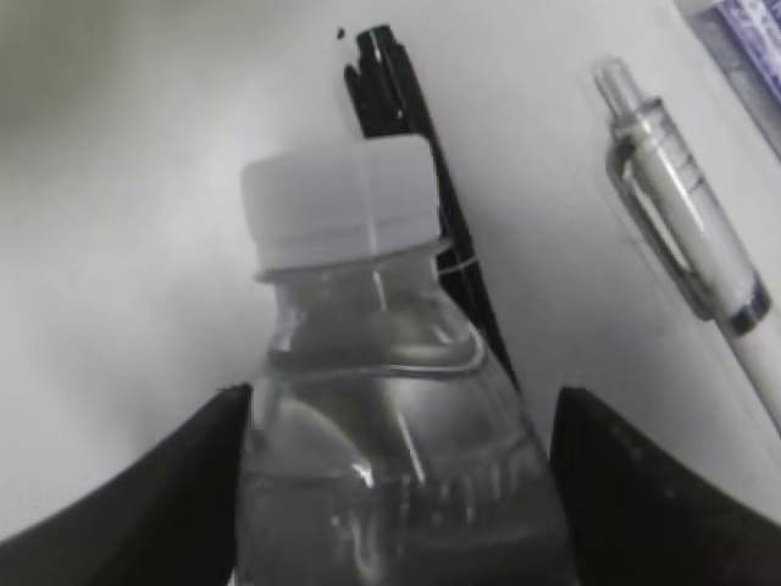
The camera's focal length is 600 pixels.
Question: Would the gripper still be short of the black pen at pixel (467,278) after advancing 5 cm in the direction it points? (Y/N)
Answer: N

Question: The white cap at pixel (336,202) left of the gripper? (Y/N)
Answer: Y

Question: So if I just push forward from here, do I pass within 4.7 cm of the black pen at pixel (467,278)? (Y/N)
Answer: Y

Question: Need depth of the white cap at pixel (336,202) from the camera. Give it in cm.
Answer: 10.4

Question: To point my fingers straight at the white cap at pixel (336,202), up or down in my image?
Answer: up

